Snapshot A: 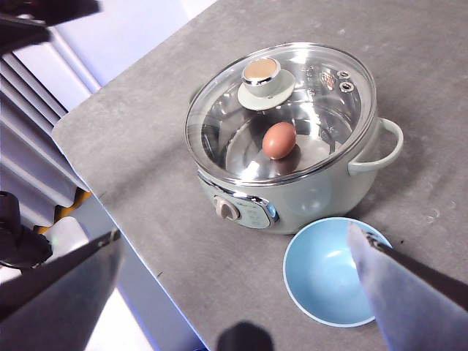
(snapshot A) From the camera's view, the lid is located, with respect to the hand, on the right.
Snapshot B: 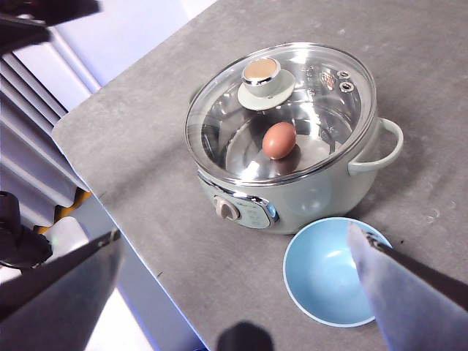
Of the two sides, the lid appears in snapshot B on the right.
